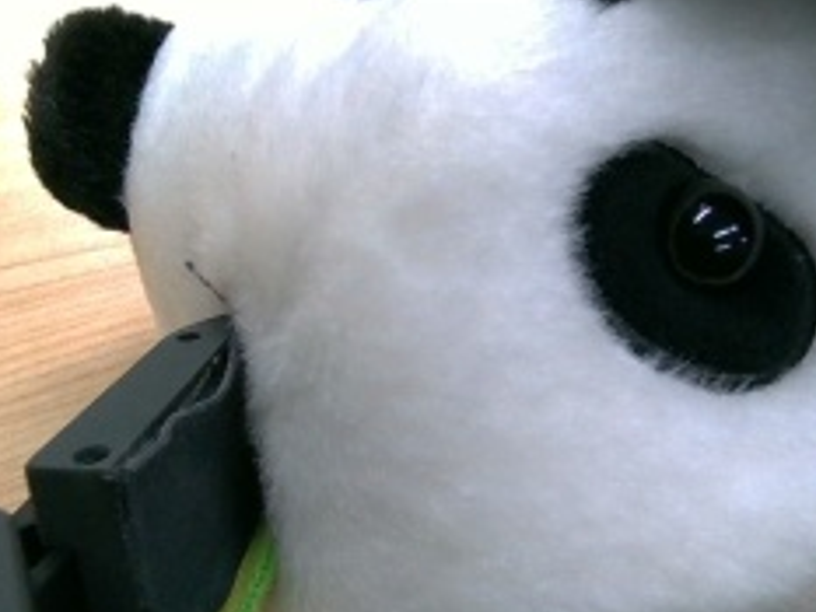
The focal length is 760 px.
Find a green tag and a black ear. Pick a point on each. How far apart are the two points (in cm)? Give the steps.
Green tag: pixel (260, 554), depth ≈ 8.8 cm
Black ear: pixel (89, 75), depth ≈ 10.0 cm
Difference across the image ≈ 6.6 cm
Depth difference = 10.0 - 8.8 = 1.2 cm
Total distance = √(difference across the image² + depth difference²) = √(6.6² + 1.2²) = 6.7 cm
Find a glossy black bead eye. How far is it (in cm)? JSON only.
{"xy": [716, 239], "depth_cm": 7.0}
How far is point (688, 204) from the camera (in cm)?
7.1
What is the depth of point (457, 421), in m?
0.071
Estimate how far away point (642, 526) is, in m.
0.070
